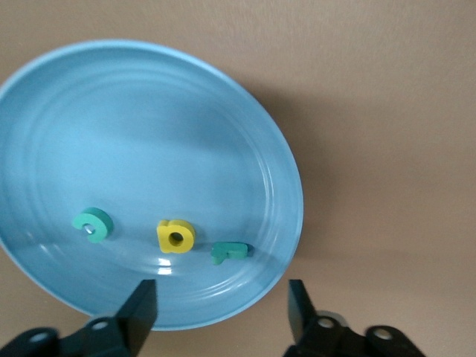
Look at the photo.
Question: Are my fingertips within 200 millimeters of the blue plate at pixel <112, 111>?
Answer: yes

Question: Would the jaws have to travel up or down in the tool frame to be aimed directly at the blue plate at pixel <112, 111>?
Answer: up

